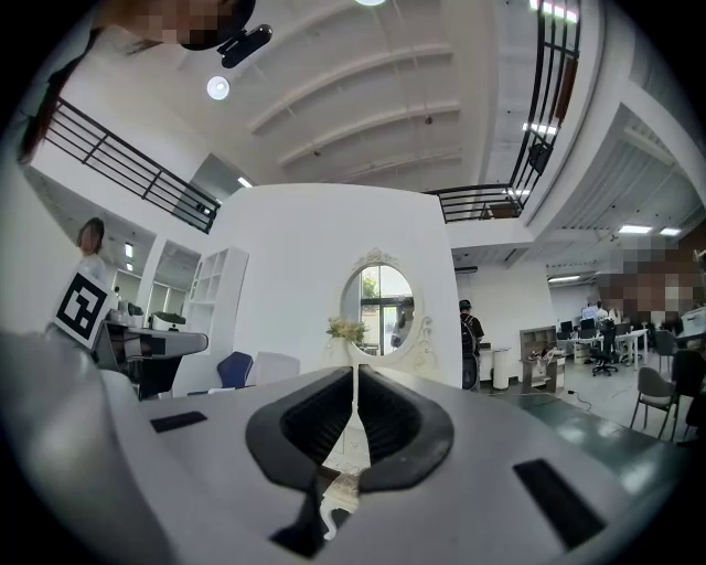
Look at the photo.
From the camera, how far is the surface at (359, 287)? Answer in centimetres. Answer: 106.8cm
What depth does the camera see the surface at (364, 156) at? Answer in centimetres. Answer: 406.2cm
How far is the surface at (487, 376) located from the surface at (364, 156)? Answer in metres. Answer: 6.057m
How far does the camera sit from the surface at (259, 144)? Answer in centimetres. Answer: 347.4cm
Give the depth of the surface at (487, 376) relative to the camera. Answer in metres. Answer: 2.369m
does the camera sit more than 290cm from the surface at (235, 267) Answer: no
